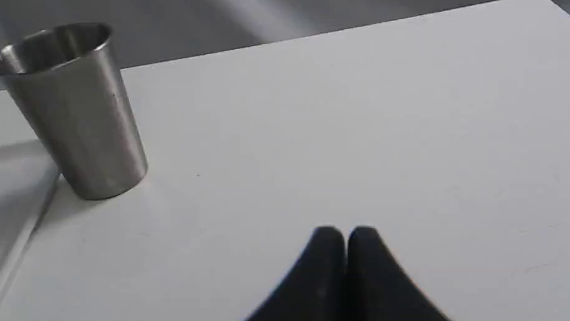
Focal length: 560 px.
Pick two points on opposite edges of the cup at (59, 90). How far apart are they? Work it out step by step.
Real size ≈ 14.4 cm
Edges: (43, 30), (89, 199)
Size in pixels = sqrt((89 - 43)^2 + (199 - 30)^2) = 175 px
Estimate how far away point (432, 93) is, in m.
0.544
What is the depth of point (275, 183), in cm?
45.0
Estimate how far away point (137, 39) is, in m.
1.186
